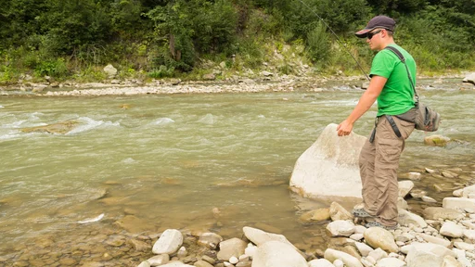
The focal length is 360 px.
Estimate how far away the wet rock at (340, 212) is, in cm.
349.4
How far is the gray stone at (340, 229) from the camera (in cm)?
319.5
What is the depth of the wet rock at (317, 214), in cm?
355.3
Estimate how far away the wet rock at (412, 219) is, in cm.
335.5
